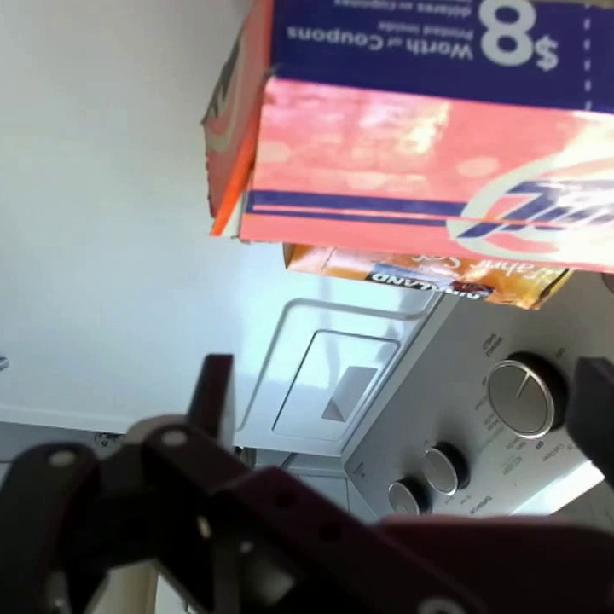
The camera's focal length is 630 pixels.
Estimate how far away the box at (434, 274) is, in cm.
40.2
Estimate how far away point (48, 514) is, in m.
0.093
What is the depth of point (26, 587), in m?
0.080
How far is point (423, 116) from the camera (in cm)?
17.2
